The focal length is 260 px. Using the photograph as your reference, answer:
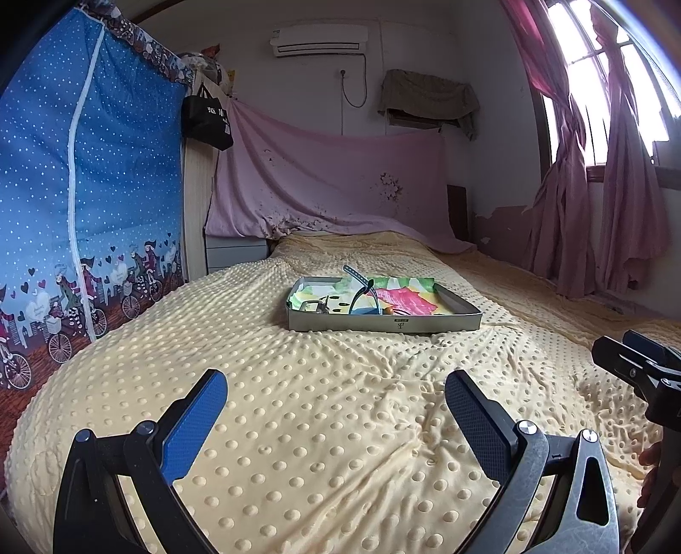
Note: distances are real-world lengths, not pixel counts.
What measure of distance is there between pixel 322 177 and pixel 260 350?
5.570 ft

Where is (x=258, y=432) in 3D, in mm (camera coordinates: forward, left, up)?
(214, 73, -126)

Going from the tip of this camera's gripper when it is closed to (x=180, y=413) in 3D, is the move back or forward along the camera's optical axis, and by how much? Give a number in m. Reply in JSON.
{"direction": "back", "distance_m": 0.059}

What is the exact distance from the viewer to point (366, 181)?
1791mm

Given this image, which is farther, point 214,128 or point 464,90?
point 464,90

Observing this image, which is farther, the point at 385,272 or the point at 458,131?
the point at 458,131

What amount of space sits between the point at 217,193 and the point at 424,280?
1.482 m

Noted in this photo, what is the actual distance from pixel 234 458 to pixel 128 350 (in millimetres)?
237

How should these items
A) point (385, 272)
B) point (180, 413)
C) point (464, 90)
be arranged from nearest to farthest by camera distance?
point (180, 413), point (385, 272), point (464, 90)

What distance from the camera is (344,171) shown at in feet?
5.810

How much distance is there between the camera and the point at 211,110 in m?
1.058

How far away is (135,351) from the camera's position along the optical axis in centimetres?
28.4

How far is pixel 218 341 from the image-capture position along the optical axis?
0.352m

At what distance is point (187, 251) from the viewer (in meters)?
1.349

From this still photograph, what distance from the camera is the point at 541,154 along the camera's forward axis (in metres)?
0.928

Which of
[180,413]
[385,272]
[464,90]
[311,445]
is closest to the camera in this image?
[180,413]

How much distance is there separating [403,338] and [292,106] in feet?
6.756

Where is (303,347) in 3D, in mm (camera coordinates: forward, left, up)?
(354, 45, -68)

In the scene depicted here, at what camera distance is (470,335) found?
411 mm

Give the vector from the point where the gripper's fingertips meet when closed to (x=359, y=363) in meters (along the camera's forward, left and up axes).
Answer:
(0.206, -0.030, -0.052)

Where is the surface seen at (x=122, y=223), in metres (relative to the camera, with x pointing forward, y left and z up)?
(0.706, 0.797, 0.275)

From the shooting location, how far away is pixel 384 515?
13.3cm

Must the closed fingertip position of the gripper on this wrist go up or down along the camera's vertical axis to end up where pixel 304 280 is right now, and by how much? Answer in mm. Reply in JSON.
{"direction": "up", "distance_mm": 76}

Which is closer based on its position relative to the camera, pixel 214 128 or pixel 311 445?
pixel 311 445

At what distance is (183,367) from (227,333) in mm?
109

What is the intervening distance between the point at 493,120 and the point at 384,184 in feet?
3.273

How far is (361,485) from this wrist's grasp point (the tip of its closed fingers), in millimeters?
114
